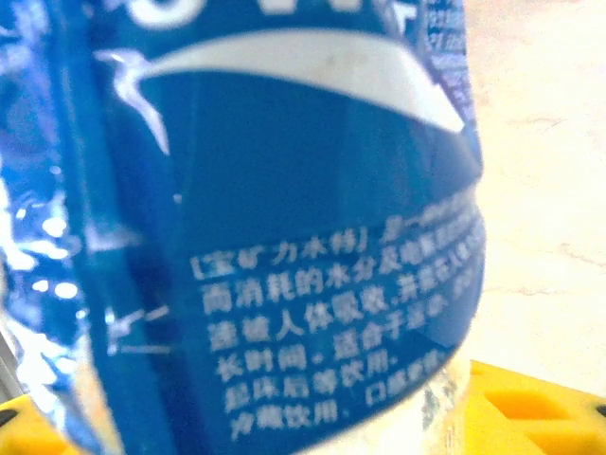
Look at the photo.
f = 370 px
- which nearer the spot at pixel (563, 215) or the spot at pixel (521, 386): The spot at pixel (521, 386).
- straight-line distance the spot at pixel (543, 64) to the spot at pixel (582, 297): 199 mm.
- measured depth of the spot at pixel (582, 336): 243 mm.
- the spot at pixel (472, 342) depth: 255 mm.
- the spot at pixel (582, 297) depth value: 251 mm.
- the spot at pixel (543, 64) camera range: 317 mm.
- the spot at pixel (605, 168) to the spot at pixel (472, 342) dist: 168 mm.
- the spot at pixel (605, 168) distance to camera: 277 mm.
